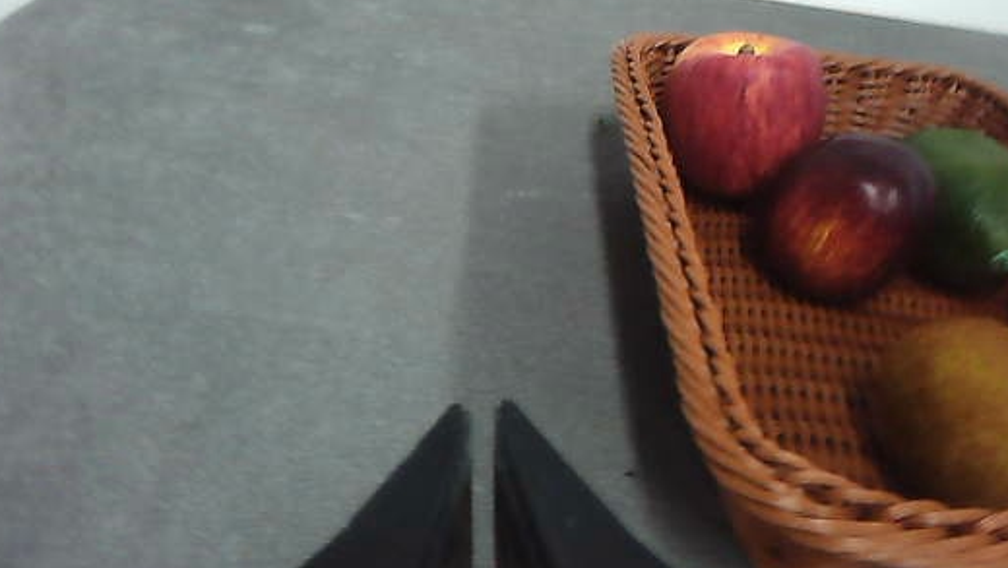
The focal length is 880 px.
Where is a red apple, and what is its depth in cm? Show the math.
Pixel: (745, 111)
Edge pixels: (731, 34), (761, 184)
Size in the image = √((761 − 731)² + (184 − 34)²) = 153 px
Real size ≈ 6.8 cm
Distance from the camera = focal length × real size ÷ size in the image = 880 × 6.8 ÷ 153 = 39.1 cm
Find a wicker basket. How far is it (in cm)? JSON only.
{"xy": [704, 392], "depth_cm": 21.8}
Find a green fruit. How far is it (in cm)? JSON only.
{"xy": [979, 202], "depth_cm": 33.8}
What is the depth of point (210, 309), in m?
0.309
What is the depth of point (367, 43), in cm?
52.9
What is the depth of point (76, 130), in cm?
39.8
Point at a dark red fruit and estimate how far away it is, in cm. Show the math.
Pixel: (844, 214)
Edge pixels: (781, 280), (911, 149)
Size in the image = √((911 − 781)² + (280 − 149)²) = 185 px
Real size ≈ 6.8 cm
Distance from the camera = focal length × real size ÷ size in the image = 880 × 6.8 ÷ 185 = 32.3 cm
